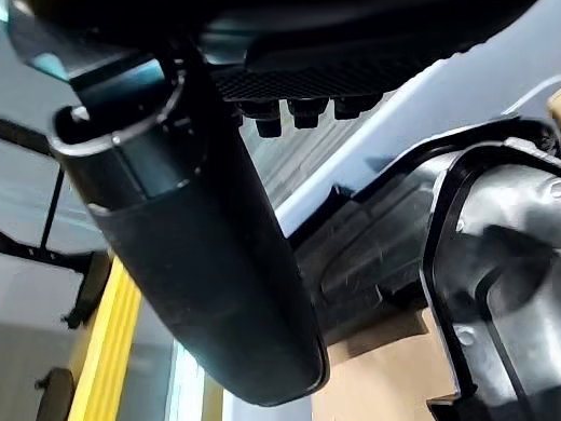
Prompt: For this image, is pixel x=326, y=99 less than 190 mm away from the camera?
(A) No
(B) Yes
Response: B

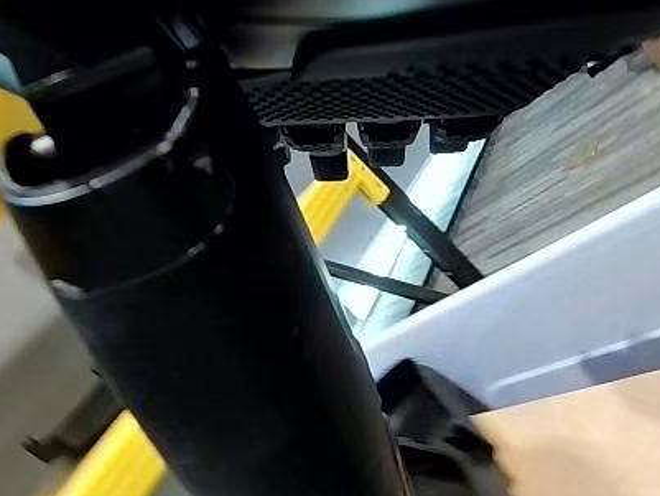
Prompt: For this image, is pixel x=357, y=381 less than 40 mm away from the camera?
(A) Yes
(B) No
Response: B

